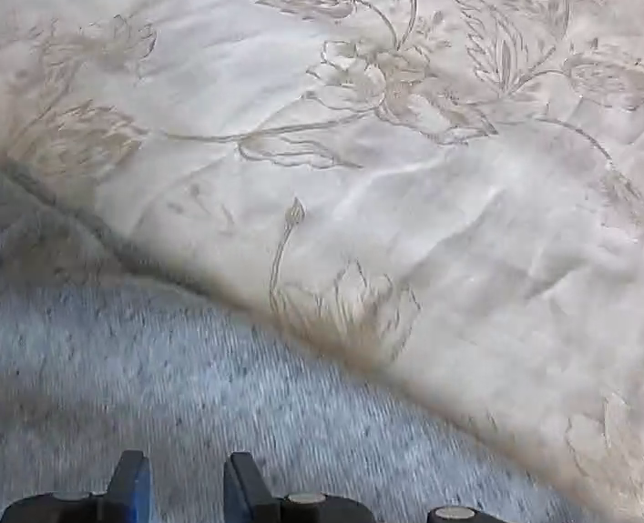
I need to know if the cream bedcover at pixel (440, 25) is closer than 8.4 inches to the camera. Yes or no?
no
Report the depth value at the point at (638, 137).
12.7 inches
